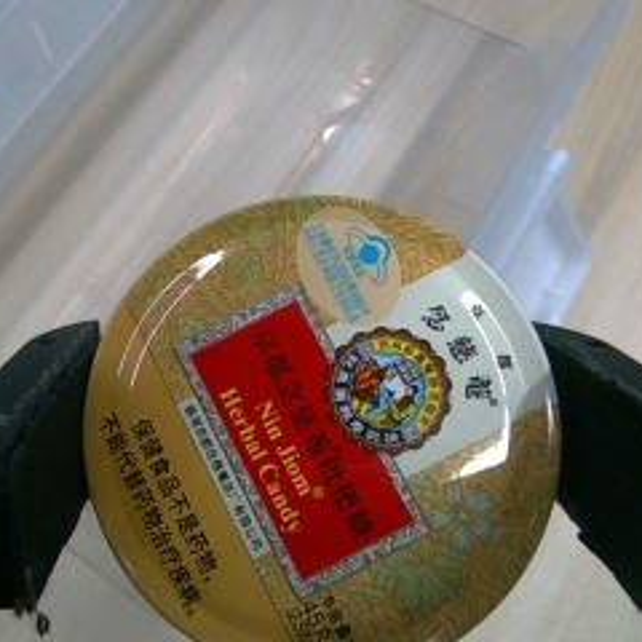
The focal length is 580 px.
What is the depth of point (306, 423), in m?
0.08
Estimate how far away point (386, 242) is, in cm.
8.2
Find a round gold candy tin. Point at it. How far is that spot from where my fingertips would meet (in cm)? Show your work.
Where the fingertips would meet: at (309, 359), depth ≈ 11.4 cm
Round gold candy tin: at (325, 432), depth ≈ 7.8 cm
Ahead = object depth - fingertip depth = 7.8 - 11.4 = -3.6 cm
Right of the fingertips ≈ -0.1 cm
Down from the fingertips ≈ 0.7 cm
Straight-line distance = sqrt(ahead^2 + right^2 + down^2) = sqrt((-3.6)^2 + (-0.1)^2 + 0.7^2) = 3.7 cm
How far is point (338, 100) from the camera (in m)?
0.28
